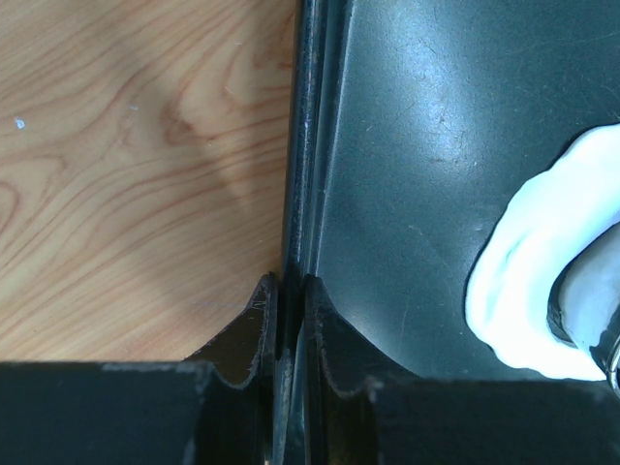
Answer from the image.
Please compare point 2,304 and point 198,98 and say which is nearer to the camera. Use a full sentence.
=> Looking at point 2,304 and point 198,98, the camera sits closer to point 198,98.
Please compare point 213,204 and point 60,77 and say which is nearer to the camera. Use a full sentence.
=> Looking at point 213,204 and point 60,77, the camera sits closer to point 60,77.
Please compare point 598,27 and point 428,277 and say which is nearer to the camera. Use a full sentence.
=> Looking at point 598,27 and point 428,277, the camera sits closer to point 598,27.
